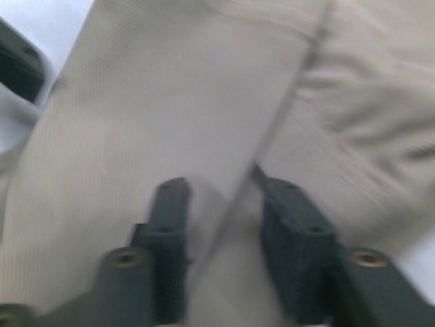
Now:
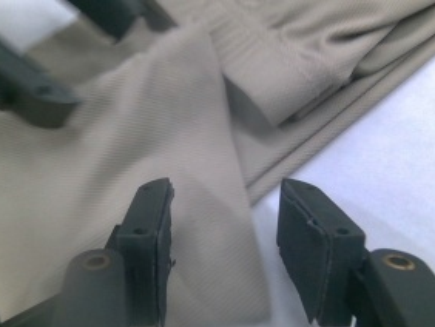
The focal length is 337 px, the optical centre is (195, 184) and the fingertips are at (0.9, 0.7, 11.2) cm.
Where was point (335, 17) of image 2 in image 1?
[410, 127]
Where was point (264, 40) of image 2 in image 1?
[322, 147]
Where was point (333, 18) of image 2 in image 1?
[408, 128]
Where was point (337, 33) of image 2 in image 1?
[412, 149]
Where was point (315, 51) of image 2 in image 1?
[386, 173]
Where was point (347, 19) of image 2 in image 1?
[425, 130]
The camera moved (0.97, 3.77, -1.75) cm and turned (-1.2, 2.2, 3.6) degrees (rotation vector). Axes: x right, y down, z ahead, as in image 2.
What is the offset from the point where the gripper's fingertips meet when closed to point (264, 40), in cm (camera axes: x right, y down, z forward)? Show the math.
Match in image 1: (322, 147)
Lens distortion: small
With the camera's turn undone = (322, 147) rotated by (1.2, -2.2, -3.6) degrees = (305, 133)
Parallax in y = 133 - 40 = 93 px
Pixels from centre = 133 - 184 = -51 px
Depth = (focal length · move down - pixels from centre · move ahead) / parallax = (337 · 3.77 - (-51) · (-1.75)) / 93 = (1270.49 - 89.25) / 93 = 1181.24 / 93 = 12.7 cm
Right of the camera = (x - centre x) · depth / focal length = (264 - 195) · 12.7 / 337 = 2.6 cm
Down from the camera = (y - centre y) · depth / focal length = (40 - 184) · 12.7 / 337 = -5.4 cm
From the fingertips = (right, down, depth) - fingertips = (2.6, -5.4, 12.7) - (0.9, 0.7, 11.2) = (1.7, -6.1, 1.5) cm
If I closed now, would that point be between the fingertips? no
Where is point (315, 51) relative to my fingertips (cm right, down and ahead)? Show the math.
Match in image 1: (386, 173)
Lens distortion: small
With the camera's turn undone = (386, 173) rotated by (1.2, -2.2, -3.6) degrees = (368, 155)
Parallax in y = 155 - 51 = 104 px
Pixels from centre = 155 - 184 = -29 px
Depth = (focal length · move down - pixels from centre · move ahead) / parallax = (337 · 3.77 - (-29) · (-1.75)) / 104 = (1270.49 - 50.75) / 104 = 1219.74 / 104 = 11.7 cm
Right of the camera = (x - centre x) · depth / focal length = (315 - 195) · 11.7 / 337 = 4.2 cm
Down from the camera = (y - centre y) · depth / focal length = (51 - 184) · 11.7 / 337 = -4.6 cm
From the fingertips = (right, down, depth) - fingertips = (4.2, -4.6, 11.7) - (0.9, 0.7, 11.2) = (3.3, -5.3, 0.5) cm
If I closed now, would that point be between the fingertips? no
